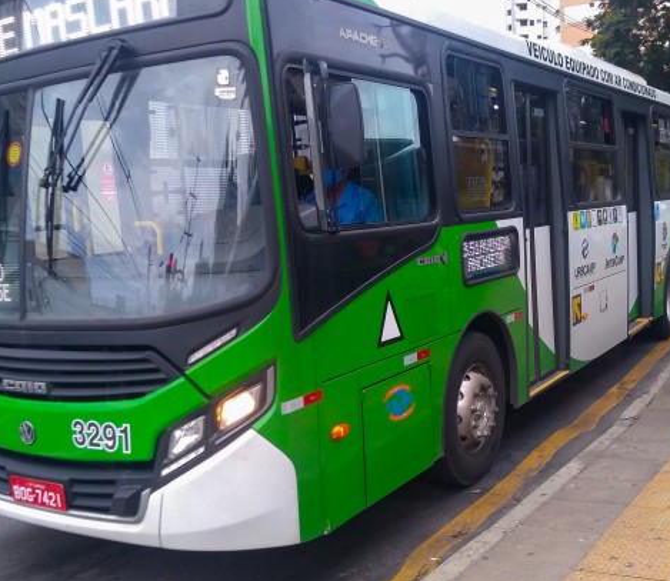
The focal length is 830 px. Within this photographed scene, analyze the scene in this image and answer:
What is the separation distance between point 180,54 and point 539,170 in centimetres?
393

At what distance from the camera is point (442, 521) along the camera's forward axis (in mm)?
5212

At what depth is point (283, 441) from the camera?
12.0ft

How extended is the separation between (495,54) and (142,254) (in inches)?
135

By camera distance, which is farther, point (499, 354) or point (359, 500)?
point (499, 354)

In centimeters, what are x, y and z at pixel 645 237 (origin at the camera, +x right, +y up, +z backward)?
(355, 60, -961)

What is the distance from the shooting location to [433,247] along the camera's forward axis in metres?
5.00

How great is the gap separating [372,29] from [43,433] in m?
2.75

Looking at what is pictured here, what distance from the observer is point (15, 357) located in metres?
3.97

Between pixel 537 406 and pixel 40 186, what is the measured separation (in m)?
5.53

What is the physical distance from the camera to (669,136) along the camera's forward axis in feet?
35.2

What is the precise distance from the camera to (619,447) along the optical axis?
20.7 ft

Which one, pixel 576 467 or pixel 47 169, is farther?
pixel 576 467

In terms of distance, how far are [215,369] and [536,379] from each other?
12.1ft

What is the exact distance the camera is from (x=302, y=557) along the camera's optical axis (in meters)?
4.79

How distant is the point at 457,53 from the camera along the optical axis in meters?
5.53

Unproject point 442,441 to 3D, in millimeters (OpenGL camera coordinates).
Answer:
(667, -944, -5153)

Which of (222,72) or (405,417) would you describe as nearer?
(222,72)

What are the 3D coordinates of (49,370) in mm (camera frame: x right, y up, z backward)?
(-1338, -374, -3844)

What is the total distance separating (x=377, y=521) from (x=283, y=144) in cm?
269

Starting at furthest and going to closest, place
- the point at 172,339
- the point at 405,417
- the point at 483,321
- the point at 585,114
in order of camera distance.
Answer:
the point at 585,114
the point at 483,321
the point at 405,417
the point at 172,339

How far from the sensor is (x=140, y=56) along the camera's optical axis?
3.76 m

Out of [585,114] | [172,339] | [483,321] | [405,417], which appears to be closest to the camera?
[172,339]
